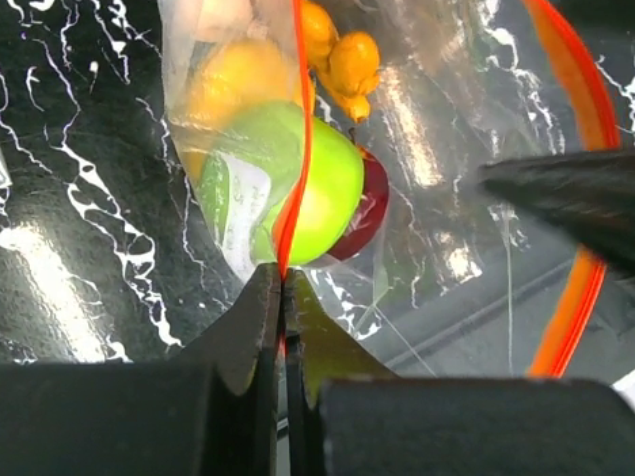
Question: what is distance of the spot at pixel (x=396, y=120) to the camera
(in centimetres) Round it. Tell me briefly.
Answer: It's about 40 cm away.

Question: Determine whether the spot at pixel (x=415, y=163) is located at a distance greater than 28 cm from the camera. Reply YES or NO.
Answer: YES

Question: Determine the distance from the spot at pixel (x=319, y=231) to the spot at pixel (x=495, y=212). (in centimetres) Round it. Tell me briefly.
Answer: Somewhere around 24 cm.

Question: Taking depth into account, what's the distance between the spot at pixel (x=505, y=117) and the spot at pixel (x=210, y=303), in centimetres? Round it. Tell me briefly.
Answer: That's roughly 28 cm.

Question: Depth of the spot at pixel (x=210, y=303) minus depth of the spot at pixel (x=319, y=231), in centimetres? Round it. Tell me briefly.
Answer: Around 13 cm, I think.

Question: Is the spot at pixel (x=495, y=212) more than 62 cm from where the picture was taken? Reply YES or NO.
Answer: NO

